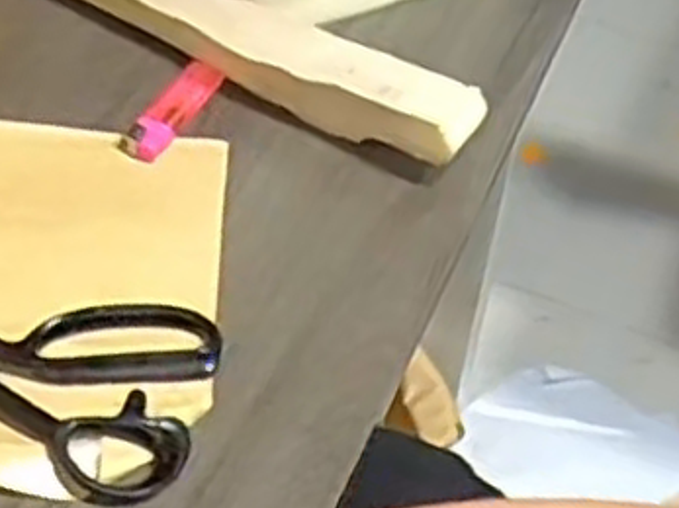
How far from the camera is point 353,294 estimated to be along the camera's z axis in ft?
1.885

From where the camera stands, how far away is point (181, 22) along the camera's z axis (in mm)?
666

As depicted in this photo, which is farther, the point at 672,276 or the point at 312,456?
the point at 672,276

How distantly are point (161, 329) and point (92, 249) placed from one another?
0.206 ft

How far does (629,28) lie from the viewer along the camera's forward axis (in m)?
1.926

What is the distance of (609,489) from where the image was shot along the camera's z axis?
139.4 centimetres

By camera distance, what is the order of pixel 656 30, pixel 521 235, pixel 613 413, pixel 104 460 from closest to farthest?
pixel 104 460 < pixel 613 413 < pixel 521 235 < pixel 656 30

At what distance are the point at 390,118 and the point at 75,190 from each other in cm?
16.1

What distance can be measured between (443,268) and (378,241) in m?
0.036

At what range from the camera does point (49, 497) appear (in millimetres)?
482

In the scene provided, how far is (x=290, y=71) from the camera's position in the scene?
63.1 cm

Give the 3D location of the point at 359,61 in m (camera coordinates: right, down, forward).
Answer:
(0.010, -0.098, 0.627)

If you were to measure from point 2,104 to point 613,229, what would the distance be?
3.795ft

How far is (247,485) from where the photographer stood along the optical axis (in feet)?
1.615

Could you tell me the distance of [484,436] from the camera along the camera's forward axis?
140.2 centimetres

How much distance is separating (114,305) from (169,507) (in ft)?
0.349

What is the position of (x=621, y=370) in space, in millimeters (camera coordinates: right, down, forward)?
(340, 142, 1548)

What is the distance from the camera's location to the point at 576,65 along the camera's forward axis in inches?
72.68

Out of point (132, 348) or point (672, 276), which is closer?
point (132, 348)

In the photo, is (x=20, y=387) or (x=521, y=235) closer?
(x=20, y=387)

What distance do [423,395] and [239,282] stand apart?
49.4 centimetres

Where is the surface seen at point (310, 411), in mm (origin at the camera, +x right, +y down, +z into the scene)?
(-13, 67, 520)

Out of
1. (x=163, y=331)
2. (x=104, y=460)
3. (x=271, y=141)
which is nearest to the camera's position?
(x=104, y=460)
